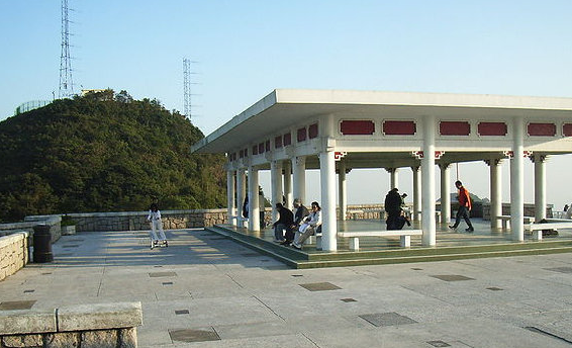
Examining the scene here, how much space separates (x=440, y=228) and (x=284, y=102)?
11374mm

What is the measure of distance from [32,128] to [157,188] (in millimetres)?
15914

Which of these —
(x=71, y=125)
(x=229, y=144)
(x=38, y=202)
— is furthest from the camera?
(x=71, y=125)

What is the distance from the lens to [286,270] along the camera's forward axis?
42.1ft

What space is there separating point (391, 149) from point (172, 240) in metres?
10.5

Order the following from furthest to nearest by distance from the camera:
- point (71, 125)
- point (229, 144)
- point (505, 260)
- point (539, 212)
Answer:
point (71, 125) → point (229, 144) → point (539, 212) → point (505, 260)

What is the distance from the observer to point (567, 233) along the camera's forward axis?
17938 mm

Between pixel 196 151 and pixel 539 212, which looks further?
pixel 196 151

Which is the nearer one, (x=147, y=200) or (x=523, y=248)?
(x=523, y=248)

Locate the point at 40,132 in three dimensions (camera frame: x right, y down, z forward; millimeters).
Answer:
(-22891, -3899, 54885)

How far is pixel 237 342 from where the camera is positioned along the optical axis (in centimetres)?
695

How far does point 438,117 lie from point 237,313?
331 inches

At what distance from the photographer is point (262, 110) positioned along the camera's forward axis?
13.1 metres

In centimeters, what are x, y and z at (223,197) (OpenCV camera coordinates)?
(-568, 218, 5320)

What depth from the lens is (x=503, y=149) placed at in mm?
15329

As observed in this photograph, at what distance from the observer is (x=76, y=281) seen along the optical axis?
11917 mm

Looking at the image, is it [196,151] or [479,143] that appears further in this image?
[196,151]

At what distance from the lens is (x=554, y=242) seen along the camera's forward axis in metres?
15.3

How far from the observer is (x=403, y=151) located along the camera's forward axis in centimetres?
1441

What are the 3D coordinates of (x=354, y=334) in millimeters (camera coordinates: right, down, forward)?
(860, 2018, 7243)

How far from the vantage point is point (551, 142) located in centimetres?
1589

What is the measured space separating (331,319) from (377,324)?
0.68m

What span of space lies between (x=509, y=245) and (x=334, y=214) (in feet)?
15.6
